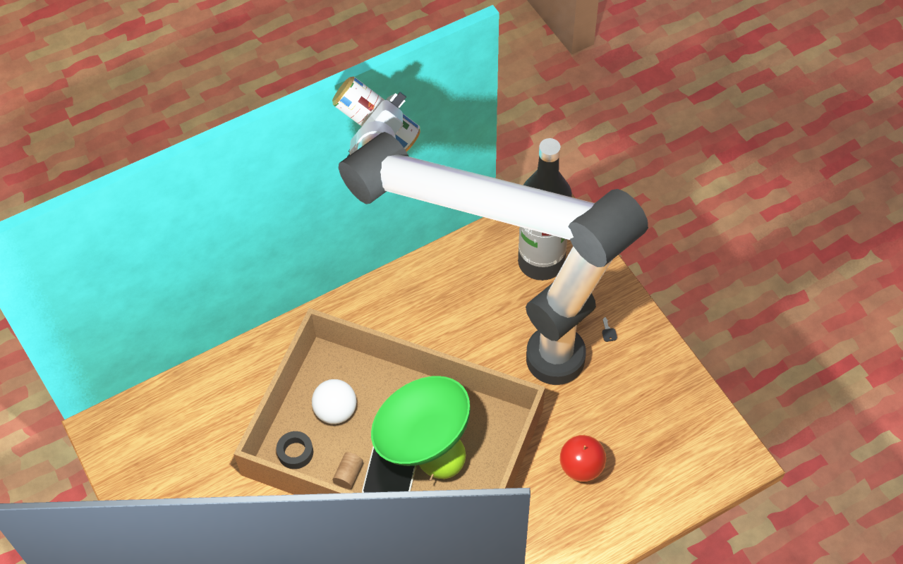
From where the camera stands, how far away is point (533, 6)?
3435mm

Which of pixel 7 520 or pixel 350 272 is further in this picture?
pixel 350 272

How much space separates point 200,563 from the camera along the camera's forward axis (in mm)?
1638

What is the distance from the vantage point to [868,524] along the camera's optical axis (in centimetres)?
271.1

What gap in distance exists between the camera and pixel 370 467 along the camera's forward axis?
201.7 centimetres

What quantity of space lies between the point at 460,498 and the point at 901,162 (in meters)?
2.04

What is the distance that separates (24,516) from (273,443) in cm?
58.4

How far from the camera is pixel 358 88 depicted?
2.04 meters

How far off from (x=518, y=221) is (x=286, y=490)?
0.56 metres

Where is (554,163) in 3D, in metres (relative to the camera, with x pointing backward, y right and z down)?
(-1.974, 0.149, -0.171)

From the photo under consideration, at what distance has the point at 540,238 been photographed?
209.5 centimetres

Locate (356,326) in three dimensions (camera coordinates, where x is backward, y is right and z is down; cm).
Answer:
(-207.0, -14.3, 6.8)

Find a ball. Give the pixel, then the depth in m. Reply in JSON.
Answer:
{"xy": [334, 401], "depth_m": 2.014}

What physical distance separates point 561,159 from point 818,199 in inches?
23.32

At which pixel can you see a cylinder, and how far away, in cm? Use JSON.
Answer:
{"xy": [348, 470], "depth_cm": 199.2}

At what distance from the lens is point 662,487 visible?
200.6cm

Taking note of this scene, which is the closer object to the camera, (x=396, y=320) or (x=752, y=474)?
(x=752, y=474)

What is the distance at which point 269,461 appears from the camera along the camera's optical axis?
2.03m

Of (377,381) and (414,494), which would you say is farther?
(377,381)
